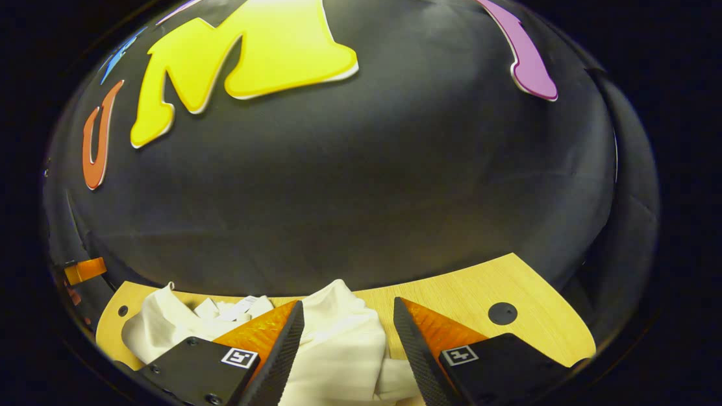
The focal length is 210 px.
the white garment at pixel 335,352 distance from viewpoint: 203 mm
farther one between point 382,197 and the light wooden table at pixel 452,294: the light wooden table at pixel 452,294
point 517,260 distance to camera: 344 mm
